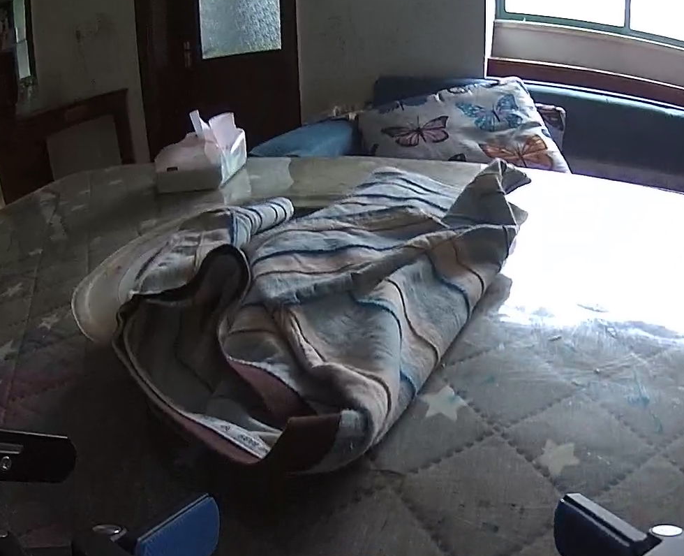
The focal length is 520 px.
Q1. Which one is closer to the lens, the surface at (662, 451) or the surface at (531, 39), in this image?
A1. the surface at (662, 451)

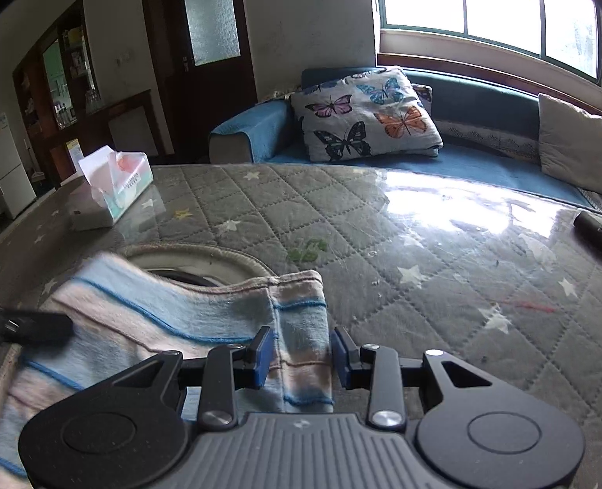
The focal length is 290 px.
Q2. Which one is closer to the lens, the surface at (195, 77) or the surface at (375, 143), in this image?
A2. the surface at (375, 143)

